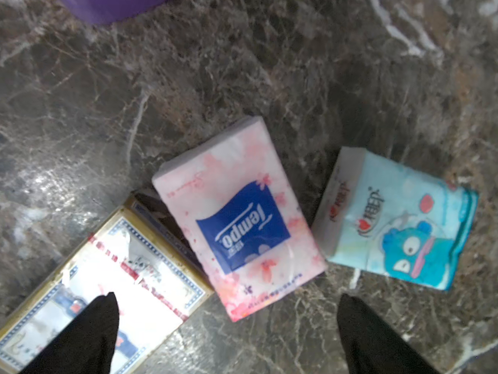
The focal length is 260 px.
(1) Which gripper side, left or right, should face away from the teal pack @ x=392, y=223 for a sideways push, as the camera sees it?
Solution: Left.
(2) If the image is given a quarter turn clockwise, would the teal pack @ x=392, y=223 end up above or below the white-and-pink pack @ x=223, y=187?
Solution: Below.
